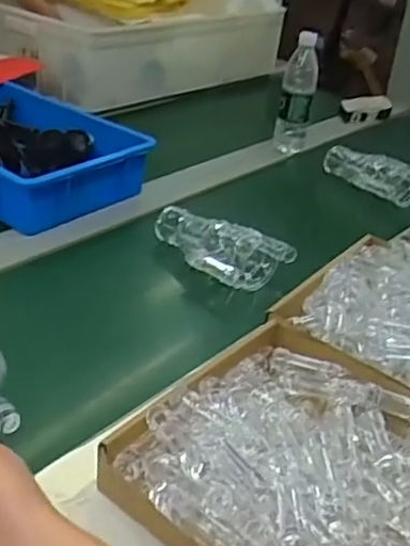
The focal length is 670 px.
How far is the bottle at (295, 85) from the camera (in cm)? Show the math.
Endpoints: (310, 30), (284, 153)
Real span ≈ 25.6 cm
Apparent span = sqrt((310 - 284)^2 + (153 - 30)^2) = 126 px
Depth = focal length * real span / apparent span = 670 * 25.6 / 126 = 136.1 cm
